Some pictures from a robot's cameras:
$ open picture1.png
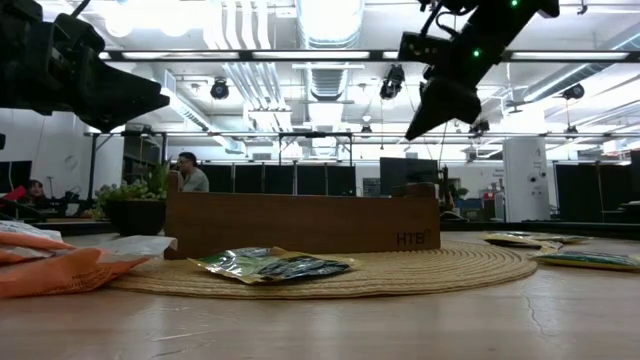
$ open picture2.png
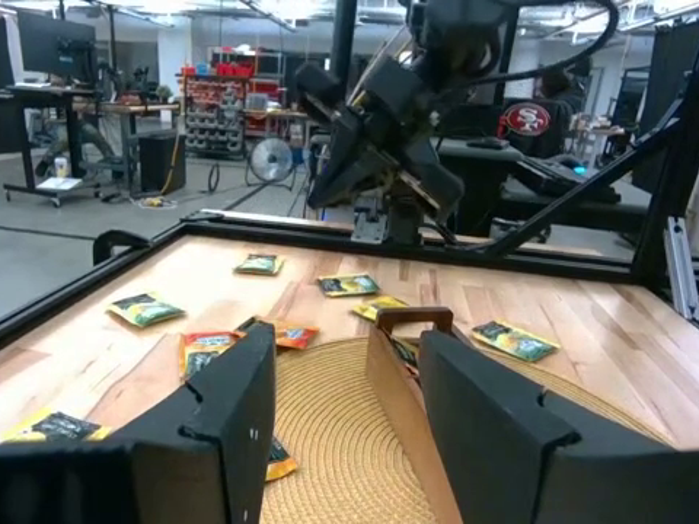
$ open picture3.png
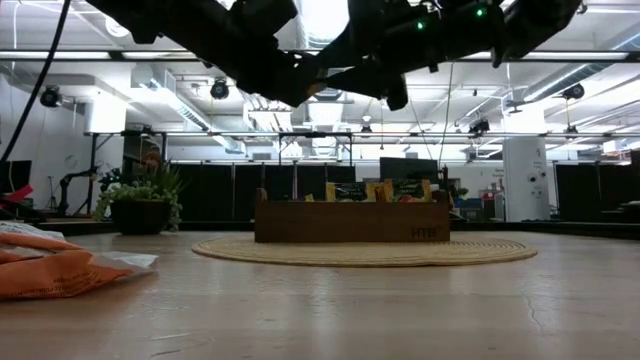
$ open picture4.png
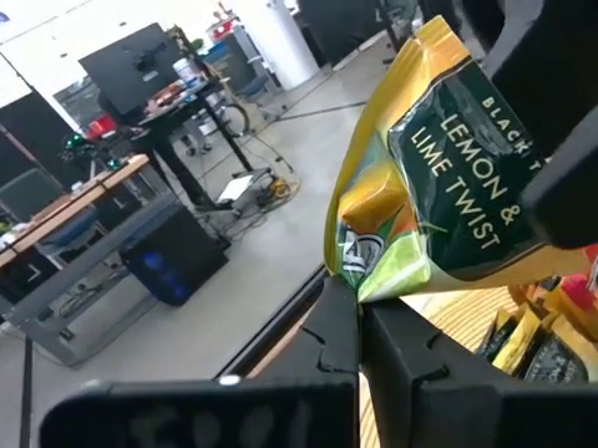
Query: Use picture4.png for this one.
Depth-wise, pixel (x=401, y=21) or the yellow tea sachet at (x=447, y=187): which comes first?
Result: The yellow tea sachet at (x=447, y=187) is closer.
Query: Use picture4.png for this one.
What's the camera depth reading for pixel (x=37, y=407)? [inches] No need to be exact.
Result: It's roughly 100 in from the lens.
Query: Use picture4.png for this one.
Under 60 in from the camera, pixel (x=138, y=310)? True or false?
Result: false
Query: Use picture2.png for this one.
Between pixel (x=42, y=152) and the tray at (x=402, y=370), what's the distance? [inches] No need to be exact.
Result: About 161 in apart.
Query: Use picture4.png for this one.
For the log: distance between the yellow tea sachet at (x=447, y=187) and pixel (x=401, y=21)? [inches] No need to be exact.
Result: ~189 in
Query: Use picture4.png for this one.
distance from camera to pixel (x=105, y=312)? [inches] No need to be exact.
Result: Around 118 in.
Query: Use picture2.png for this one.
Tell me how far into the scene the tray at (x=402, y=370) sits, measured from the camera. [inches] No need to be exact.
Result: The depth is 14 in.
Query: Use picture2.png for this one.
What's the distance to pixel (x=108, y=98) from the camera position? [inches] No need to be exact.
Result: Around 141 in.
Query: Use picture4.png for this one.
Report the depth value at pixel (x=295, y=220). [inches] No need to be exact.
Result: The depth is 107 in.
